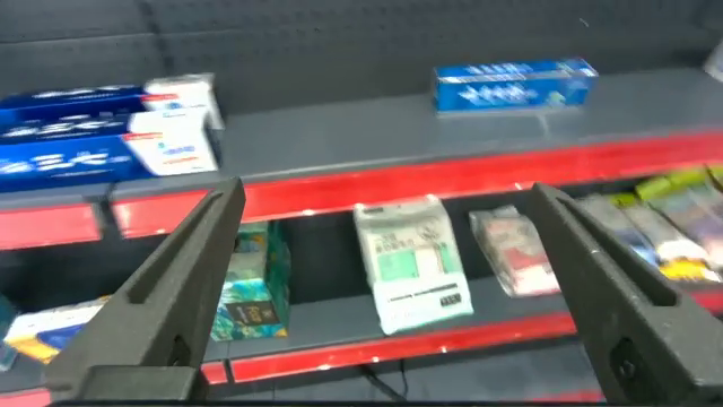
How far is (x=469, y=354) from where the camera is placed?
1023mm

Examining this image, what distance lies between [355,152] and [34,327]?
1.969ft

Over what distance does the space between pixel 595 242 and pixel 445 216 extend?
0.629 m

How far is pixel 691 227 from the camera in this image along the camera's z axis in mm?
779

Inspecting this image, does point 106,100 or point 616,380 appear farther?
point 106,100

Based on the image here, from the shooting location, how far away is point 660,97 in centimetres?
43.8

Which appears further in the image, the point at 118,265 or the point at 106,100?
the point at 118,265

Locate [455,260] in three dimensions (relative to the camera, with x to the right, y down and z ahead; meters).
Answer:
(0.176, 0.095, 0.688)

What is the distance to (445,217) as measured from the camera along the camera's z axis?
71.7 cm

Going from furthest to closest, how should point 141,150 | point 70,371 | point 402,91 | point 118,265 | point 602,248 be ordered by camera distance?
1. point 118,265
2. point 402,91
3. point 141,150
4. point 602,248
5. point 70,371

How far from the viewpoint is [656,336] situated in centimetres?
7.0

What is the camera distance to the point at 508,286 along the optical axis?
28.22 inches

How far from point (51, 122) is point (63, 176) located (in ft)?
0.181

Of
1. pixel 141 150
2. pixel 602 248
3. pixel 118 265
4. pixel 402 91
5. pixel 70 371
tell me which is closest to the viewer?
pixel 70 371

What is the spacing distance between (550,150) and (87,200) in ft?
1.551

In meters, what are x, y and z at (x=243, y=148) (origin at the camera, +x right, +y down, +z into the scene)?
(-0.130, -0.067, 0.408)

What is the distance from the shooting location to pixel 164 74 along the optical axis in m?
0.573

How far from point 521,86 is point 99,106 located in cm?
46.5

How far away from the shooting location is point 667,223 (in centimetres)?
79.1

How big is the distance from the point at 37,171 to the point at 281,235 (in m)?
0.413

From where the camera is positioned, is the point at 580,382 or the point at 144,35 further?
the point at 580,382

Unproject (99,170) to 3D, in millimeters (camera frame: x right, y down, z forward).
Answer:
(-261, -40, 368)

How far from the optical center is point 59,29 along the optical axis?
1.702 ft
